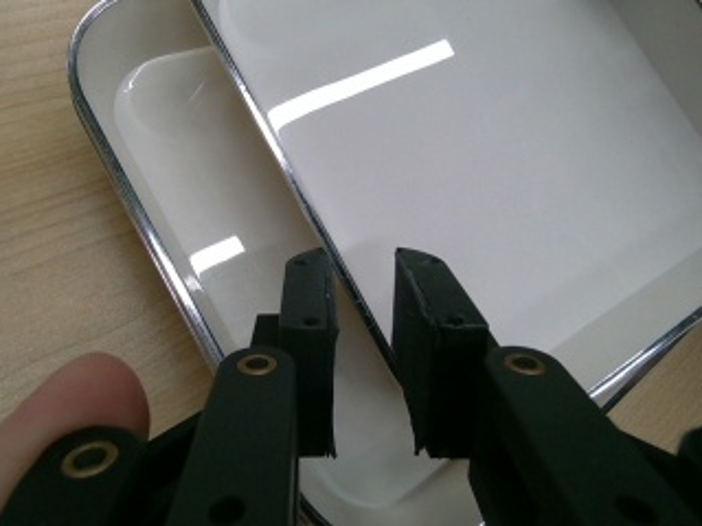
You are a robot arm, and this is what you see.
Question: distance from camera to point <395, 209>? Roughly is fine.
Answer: 15 cm or so.

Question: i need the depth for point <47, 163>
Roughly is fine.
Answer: About 12 cm from the camera.

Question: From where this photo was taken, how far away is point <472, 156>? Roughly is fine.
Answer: I'd say 17 cm.

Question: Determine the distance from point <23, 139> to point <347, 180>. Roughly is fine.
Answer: The distance is about 9 cm.

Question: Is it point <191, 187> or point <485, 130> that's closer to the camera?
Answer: Should be point <191, 187>.

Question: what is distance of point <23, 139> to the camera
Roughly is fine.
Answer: It's roughly 12 cm from the lens.

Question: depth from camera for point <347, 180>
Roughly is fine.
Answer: The depth is 14 cm.

